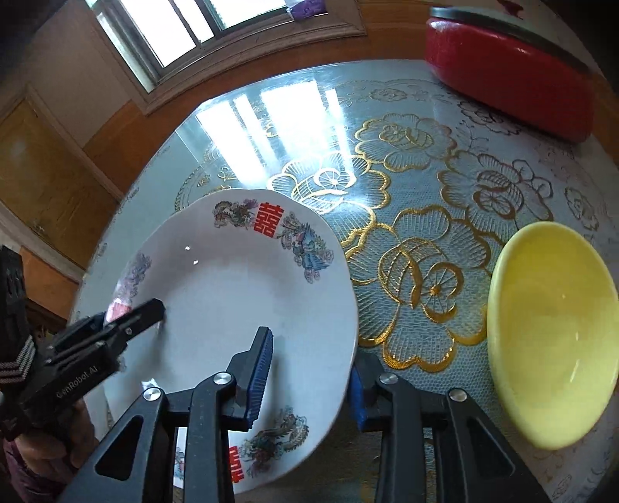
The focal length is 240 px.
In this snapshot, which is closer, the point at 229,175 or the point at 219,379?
the point at 219,379

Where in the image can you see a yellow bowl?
[549, 333]

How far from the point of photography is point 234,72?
855mm

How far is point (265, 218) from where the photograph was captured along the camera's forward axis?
15.2 centimetres

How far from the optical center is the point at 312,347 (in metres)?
0.109

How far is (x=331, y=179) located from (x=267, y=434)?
0.195 metres

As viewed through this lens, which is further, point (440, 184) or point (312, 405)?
point (440, 184)

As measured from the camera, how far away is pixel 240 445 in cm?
9.4

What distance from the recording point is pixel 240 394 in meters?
0.071

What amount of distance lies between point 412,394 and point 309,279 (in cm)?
7.9

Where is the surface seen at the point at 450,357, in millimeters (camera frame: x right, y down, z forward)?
(82, 49, 110)

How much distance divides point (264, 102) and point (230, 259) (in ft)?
1.146

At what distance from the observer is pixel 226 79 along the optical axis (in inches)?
35.03

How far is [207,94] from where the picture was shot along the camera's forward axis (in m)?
0.976

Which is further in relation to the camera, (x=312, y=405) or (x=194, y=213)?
(x=194, y=213)

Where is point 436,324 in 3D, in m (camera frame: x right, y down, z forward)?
(0.077, 0.032, 0.121)

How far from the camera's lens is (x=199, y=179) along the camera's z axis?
0.273 m

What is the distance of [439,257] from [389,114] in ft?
0.664
